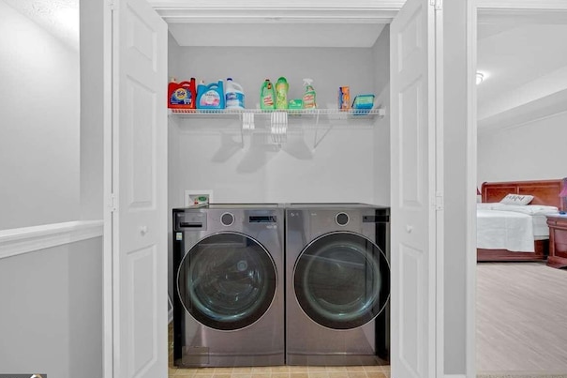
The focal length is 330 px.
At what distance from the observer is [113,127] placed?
1367 mm

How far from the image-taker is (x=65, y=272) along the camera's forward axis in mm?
1352

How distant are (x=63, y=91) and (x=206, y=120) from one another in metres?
1.02

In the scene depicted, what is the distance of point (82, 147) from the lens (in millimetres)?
1602

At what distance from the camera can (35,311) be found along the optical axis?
1.23m

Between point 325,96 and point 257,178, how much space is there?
86cm

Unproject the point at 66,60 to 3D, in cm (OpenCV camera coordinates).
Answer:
(-117, -69, 182)

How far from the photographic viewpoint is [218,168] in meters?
2.66

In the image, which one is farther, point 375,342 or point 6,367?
point 375,342

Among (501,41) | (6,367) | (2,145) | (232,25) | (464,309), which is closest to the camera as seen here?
(6,367)

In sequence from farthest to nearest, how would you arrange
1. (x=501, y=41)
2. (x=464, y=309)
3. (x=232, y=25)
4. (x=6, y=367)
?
(x=501, y=41)
(x=232, y=25)
(x=464, y=309)
(x=6, y=367)

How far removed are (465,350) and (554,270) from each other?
376cm

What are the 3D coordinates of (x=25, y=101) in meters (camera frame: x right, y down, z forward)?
(-1.20, -0.41, 1.57)

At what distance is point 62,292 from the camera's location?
4.38ft

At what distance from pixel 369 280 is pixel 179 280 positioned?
113cm

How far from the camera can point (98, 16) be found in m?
1.61

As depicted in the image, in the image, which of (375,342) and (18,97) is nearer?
(18,97)

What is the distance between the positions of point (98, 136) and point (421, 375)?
1855 millimetres

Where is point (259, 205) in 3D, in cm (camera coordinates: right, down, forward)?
(-17, 12, 239)

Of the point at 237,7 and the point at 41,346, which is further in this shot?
the point at 237,7

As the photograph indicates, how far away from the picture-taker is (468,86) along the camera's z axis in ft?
5.74

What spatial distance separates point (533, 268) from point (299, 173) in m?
3.95

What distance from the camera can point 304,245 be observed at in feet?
6.50
